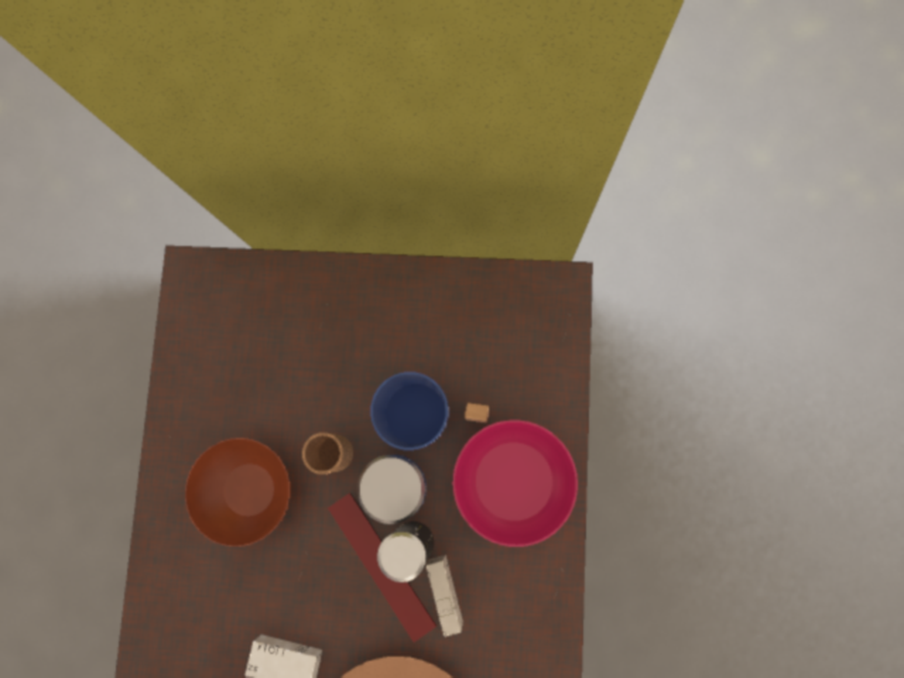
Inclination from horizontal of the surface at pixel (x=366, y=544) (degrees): 0
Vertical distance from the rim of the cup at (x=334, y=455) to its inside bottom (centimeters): 7
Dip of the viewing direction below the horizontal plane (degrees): 81
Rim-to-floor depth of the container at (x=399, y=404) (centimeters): 8
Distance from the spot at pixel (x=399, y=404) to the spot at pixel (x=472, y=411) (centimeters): 12
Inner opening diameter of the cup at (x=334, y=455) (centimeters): 4
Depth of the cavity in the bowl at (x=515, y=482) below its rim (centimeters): 4
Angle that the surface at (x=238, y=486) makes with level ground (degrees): 0
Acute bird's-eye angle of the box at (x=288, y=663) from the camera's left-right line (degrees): 12
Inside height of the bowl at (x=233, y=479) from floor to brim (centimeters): 4
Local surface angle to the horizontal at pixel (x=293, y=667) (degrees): 0
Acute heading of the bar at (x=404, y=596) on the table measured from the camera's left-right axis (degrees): 55
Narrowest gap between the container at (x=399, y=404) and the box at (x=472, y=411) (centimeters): 2
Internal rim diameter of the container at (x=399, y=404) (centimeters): 9
